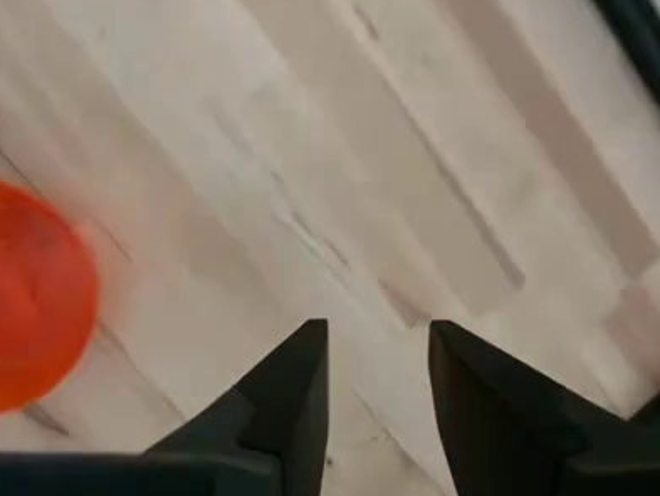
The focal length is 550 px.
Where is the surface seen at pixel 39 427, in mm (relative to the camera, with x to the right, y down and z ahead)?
(-168, 104, 313)

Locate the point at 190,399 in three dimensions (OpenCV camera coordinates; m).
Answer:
(-0.083, 0.090, 0.324)

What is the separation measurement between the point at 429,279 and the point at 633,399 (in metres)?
0.168

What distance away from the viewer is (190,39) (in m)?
0.311

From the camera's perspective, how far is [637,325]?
364 mm

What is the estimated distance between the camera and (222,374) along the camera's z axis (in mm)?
326

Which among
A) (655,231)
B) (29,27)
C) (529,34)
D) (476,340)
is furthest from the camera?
(655,231)

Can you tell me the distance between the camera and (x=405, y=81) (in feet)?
1.084

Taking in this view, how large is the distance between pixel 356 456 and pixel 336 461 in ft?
0.043

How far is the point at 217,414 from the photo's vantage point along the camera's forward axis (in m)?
0.066

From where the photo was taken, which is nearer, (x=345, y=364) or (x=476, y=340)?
(x=476, y=340)

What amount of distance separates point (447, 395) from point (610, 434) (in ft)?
0.110

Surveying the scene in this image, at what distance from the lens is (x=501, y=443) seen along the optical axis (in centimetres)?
7.3

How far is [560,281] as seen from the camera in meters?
0.354

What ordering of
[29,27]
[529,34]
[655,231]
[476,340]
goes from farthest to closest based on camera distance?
1. [655,231]
2. [529,34]
3. [29,27]
4. [476,340]

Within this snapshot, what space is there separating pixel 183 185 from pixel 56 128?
77 mm

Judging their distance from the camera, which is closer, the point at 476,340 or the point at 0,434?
the point at 476,340

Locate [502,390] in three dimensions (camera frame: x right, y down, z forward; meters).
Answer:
(0.024, 0.019, 0.074)

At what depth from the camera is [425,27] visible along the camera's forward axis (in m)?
0.330

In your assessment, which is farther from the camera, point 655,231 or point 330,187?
point 655,231

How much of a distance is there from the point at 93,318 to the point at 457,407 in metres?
0.266

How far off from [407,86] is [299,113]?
0.223 feet

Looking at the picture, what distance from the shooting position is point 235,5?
0.313m
